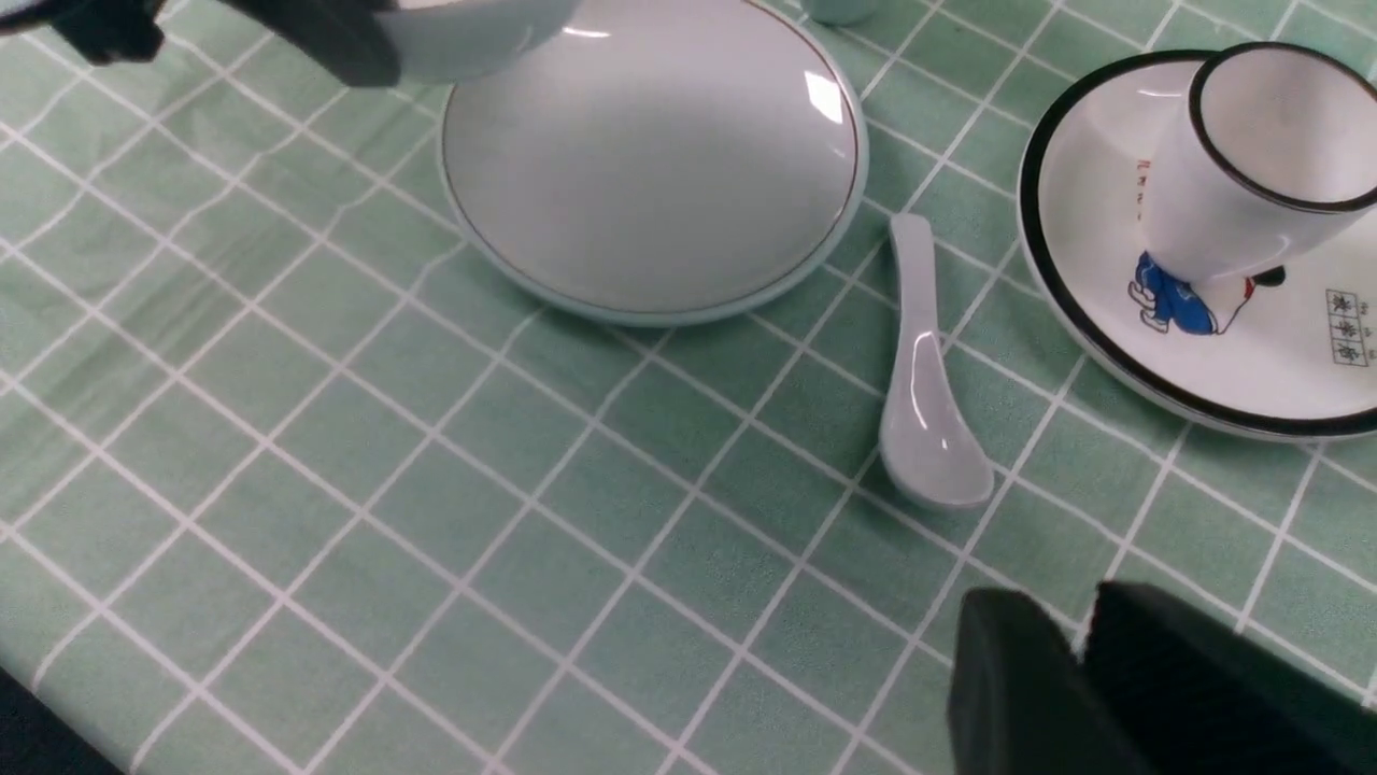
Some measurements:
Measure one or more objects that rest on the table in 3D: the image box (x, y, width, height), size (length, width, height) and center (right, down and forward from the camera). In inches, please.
white spoon: [880, 214, 114, 295], [5.2, 1.4, 0.8], [3.6, -0.4, 15.2] in

